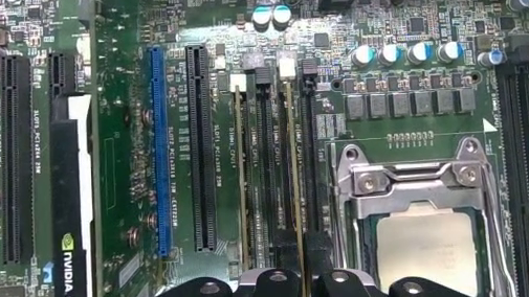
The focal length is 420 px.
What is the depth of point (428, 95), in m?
0.188
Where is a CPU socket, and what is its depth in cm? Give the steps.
Position in the image: (427, 242)
Endpoints: (335, 234), (501, 224)
Span in the image = √((501 - 335)² + (234 - 224)²) = 166 px
Real span ≈ 7.5 cm
Distance = focal length · real span / span in the image = 420 · 7.5 / 166 = 19.0 cm
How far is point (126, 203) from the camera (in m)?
0.137
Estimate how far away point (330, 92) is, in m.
0.192
